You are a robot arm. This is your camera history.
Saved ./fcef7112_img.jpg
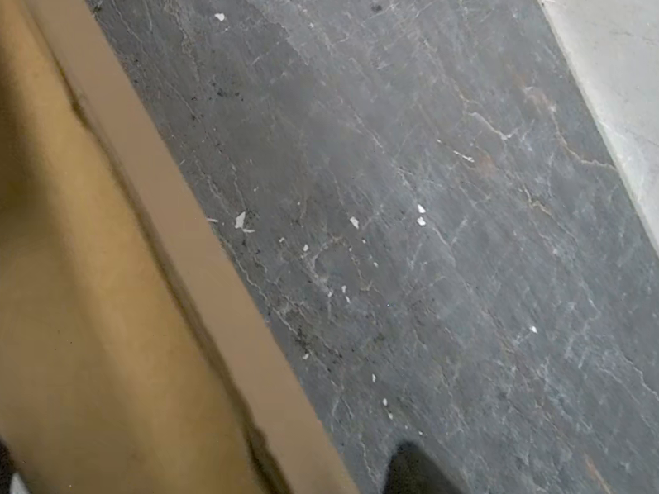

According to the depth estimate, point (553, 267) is 44cm from the camera.
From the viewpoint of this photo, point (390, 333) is 35cm away.
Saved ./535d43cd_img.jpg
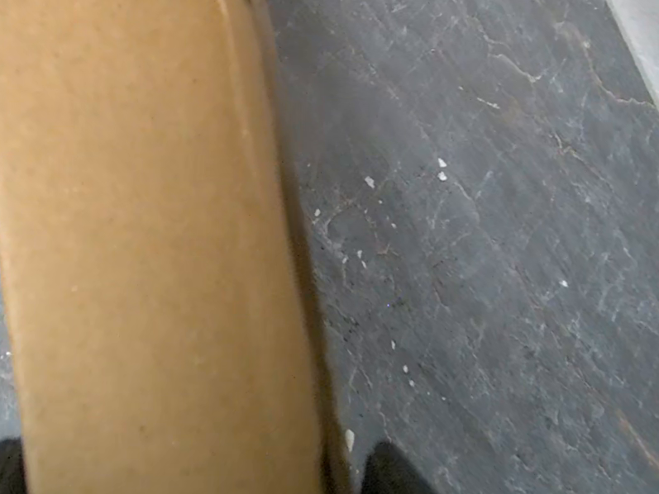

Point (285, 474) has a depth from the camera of 9cm.
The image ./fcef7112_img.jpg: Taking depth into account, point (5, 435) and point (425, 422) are 30cm apart.
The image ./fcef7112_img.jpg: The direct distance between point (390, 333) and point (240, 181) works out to 12cm.
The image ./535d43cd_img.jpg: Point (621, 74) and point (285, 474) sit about 44cm from each other.
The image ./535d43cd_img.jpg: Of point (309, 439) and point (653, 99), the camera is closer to point (309, 439).
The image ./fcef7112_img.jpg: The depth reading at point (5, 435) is 8cm.
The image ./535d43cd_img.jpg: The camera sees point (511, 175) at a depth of 38cm.
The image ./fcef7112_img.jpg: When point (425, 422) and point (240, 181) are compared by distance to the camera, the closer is point (240, 181).
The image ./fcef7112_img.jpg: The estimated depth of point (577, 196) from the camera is 47cm.
